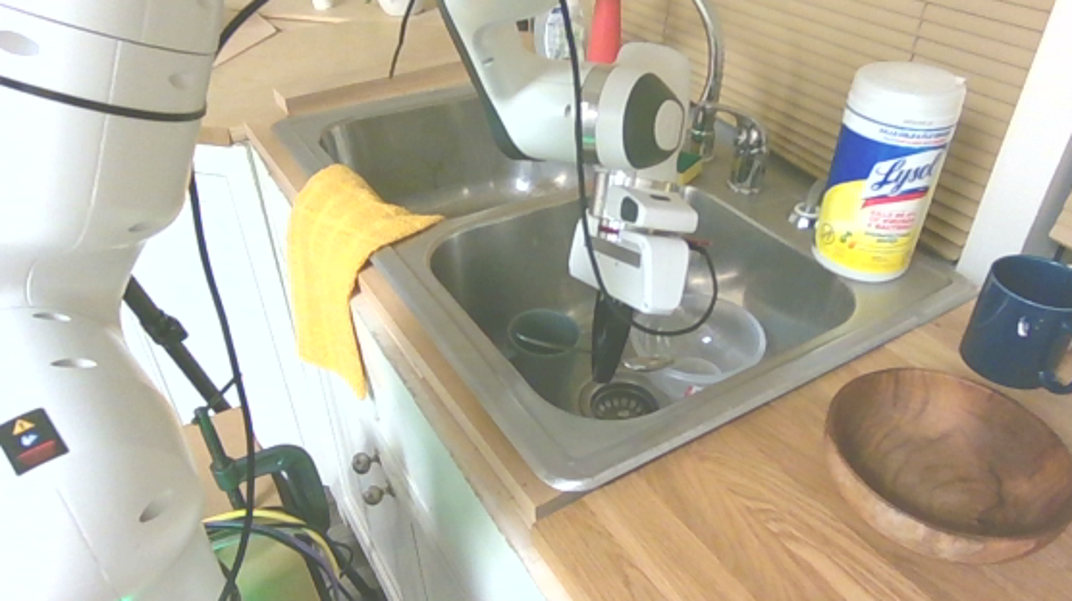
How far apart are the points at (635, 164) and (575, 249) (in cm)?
21.5
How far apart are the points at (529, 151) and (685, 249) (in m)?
0.176
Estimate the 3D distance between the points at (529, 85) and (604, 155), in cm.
9.5
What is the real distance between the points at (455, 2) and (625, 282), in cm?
32.0
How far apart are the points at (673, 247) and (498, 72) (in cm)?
22.9
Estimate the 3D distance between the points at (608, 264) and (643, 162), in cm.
14.8
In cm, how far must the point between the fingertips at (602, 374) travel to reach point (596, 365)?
1.6
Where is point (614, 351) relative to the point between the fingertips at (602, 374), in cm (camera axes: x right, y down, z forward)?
1.1, -2.7, -1.9
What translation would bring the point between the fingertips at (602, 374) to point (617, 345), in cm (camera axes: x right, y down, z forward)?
1.5, -3.3, -2.0
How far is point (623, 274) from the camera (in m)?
0.763
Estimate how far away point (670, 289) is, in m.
0.721
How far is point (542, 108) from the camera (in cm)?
68.0
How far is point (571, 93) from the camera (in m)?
0.668
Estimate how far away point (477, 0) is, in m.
0.522
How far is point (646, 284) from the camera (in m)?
0.713
